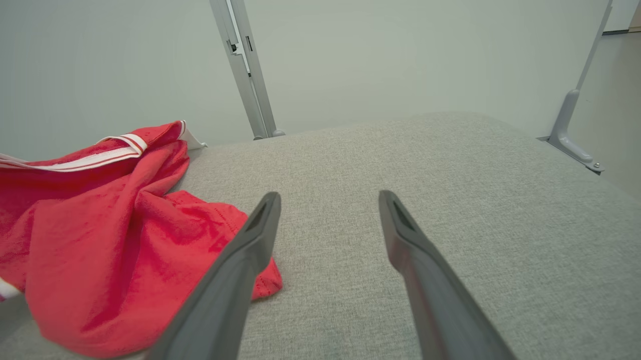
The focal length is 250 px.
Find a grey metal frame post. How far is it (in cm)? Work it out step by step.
Position in the image: (250, 81)
Opposite edges: (232, 71), (259, 63)
Apparent size = sqrt((259 - 232)**2 + (71 - 63)**2) = 28 px
Real size ~ 7.3 cm
Depth = focal length * real size / apparent size = 250 * 7.3 / 28 = 65.2 cm
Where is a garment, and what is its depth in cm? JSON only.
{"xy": [112, 245], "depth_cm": 19.7}
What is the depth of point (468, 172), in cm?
27.0
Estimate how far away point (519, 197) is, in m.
0.23
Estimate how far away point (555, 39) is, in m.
0.66
